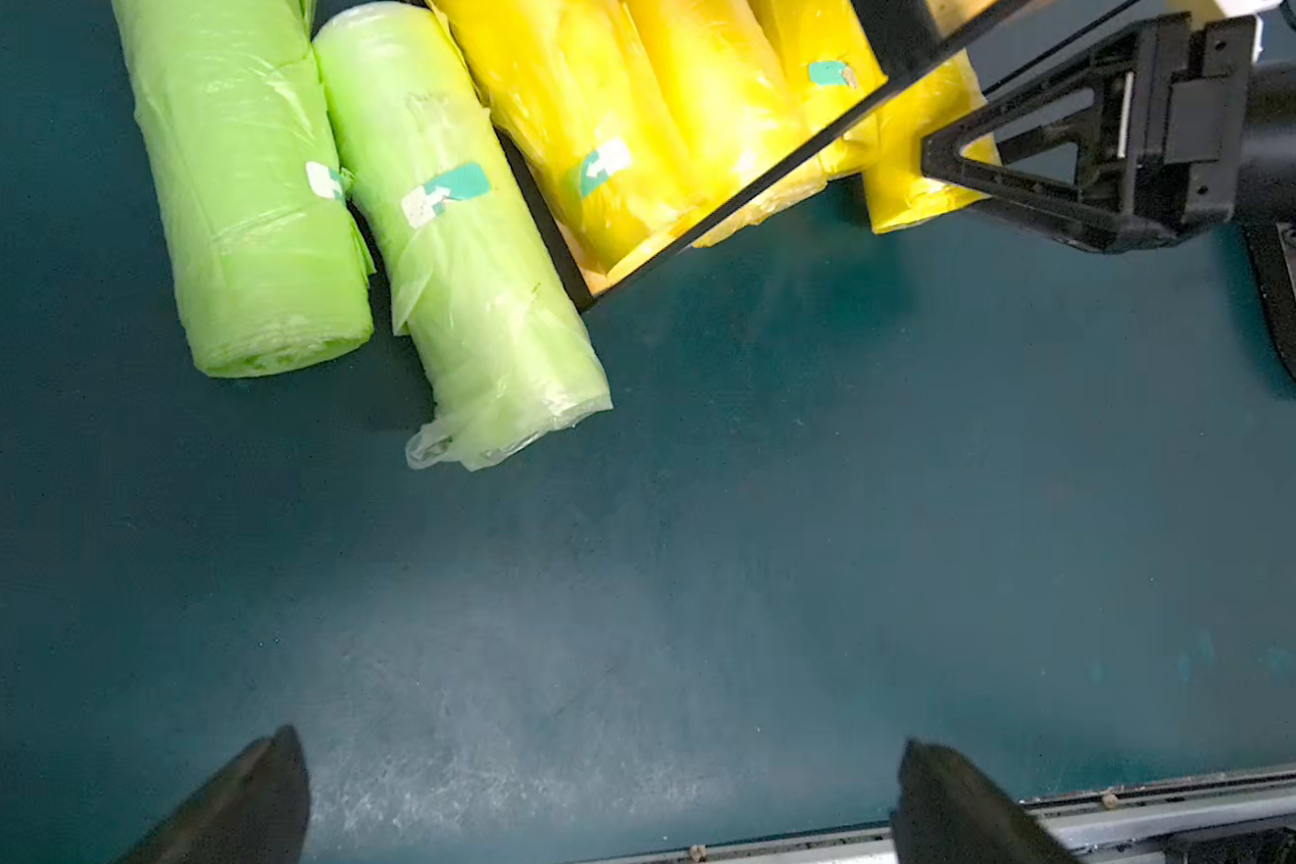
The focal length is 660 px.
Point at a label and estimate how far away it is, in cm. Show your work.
Location: (453, 185)
Edges: (403, 214), (484, 172)
Span in pixels = sqrt((484 - 403)^2 + (214 - 172)^2) = 91 px
Actual span: about 2.8 cm
Distance = focal length * actual span / span in pixels = 660 * 2.8 / 91 = 20.3 cm
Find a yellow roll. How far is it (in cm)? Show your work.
Location: (545, 33)
Edges: (482, 89), (620, 7)
Span in pixels = sqrt((620 - 482)^2 + (89 - 7)^2) = 161 px
Actual span: about 5.3 cm
Distance = focal length * actual span / span in pixels = 660 * 5.3 / 161 = 21.7 cm
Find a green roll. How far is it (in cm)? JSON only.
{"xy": [271, 263], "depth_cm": 18.2}
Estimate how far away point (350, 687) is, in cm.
21.9
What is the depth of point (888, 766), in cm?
30.2
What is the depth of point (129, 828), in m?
0.191
